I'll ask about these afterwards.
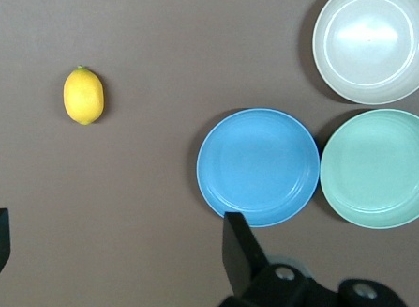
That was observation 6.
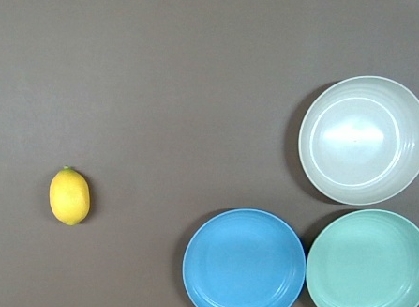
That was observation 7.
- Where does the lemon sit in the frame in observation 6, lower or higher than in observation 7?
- higher
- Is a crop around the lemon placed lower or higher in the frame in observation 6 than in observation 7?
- higher
